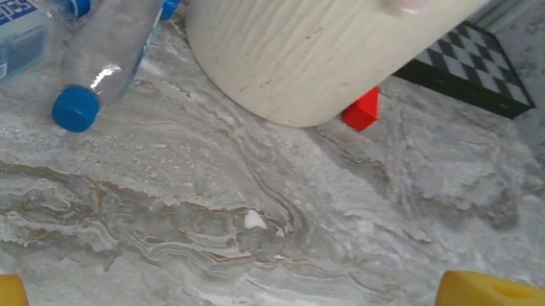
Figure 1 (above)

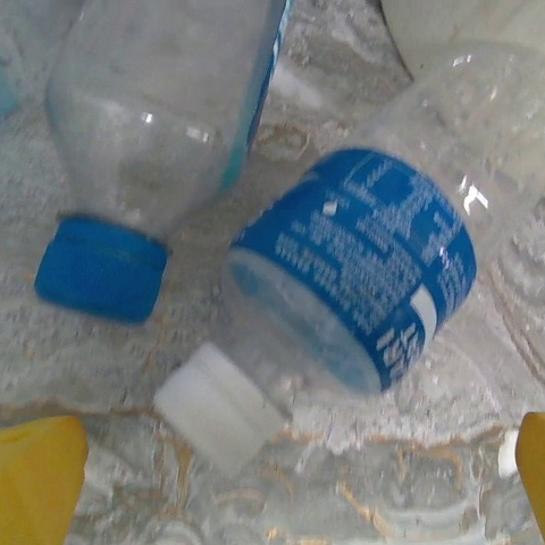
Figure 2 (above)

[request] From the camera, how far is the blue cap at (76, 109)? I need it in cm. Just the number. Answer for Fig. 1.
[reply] 29.1
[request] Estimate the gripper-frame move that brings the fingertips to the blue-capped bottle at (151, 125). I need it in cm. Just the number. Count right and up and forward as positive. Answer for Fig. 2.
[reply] (-3.8, +5.7, +4.8)
